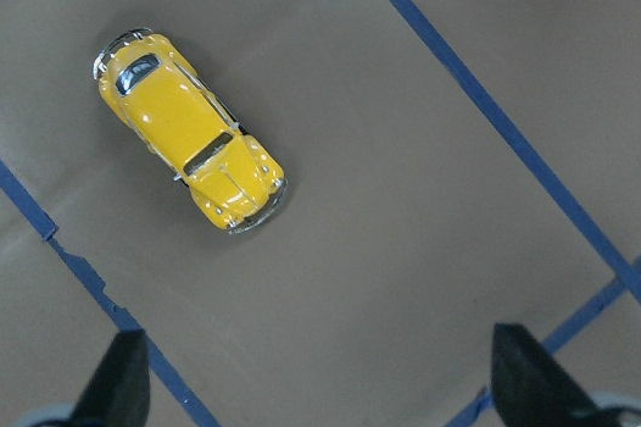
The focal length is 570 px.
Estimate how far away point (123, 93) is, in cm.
29.1
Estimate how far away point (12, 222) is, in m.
0.323
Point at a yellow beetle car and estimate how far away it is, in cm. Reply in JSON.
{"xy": [151, 87], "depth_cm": 28.8}
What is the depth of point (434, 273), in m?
0.328
